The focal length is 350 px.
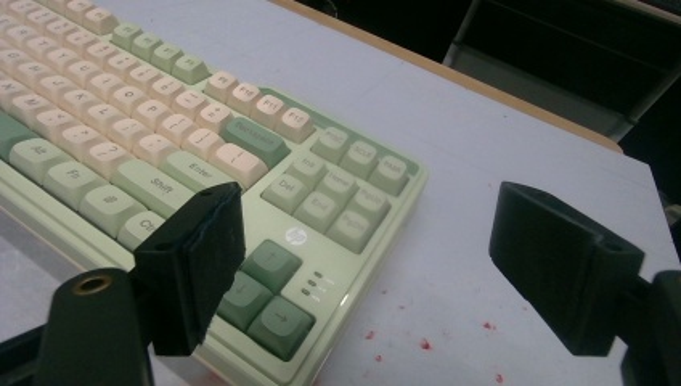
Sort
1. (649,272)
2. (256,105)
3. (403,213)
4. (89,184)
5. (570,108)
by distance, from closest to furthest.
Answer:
(89,184) → (403,213) → (256,105) → (649,272) → (570,108)

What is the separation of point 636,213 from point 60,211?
0.411 metres

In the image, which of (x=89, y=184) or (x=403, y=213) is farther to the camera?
(x=403, y=213)

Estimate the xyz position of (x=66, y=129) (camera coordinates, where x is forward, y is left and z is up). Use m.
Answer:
(0.175, 0.138, 0.032)

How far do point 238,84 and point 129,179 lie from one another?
0.319 ft

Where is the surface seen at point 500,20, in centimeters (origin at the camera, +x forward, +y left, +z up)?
(140.5, -65.0, 69.9)

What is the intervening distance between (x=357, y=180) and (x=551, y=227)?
123 millimetres

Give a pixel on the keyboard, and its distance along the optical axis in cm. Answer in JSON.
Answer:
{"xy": [199, 151], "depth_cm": 18.3}

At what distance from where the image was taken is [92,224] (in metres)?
0.150

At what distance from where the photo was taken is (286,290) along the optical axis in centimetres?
14.5

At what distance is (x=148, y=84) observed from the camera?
210mm

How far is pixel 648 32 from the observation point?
123.0 cm

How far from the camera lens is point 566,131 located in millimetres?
383

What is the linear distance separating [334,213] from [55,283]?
0.125 meters

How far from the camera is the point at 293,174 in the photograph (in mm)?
185

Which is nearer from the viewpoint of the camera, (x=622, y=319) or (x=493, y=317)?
(x=622, y=319)

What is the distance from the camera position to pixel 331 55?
382 millimetres

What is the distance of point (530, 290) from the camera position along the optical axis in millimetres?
85
